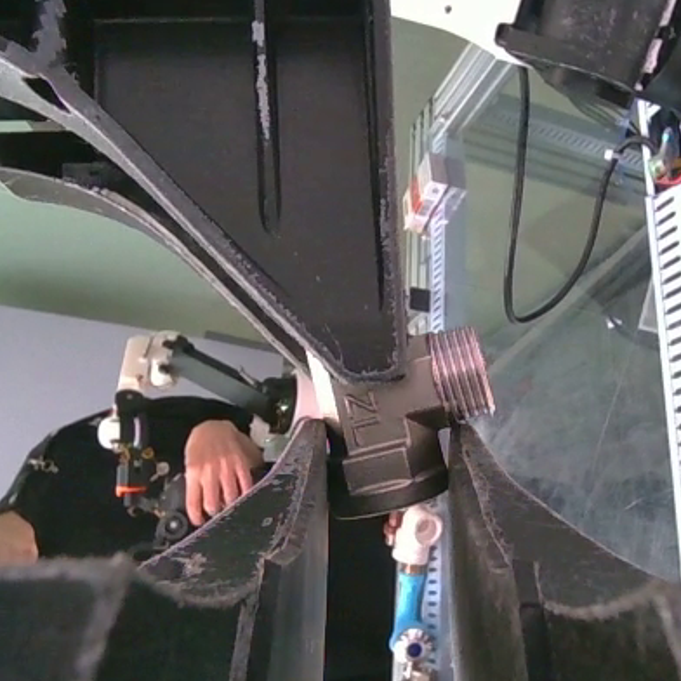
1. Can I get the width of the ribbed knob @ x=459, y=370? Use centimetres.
1.0 centimetres
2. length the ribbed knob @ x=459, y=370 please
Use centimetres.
Somewhere around 1.8 centimetres.
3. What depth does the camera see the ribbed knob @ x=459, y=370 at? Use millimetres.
About 136 millimetres from the camera.
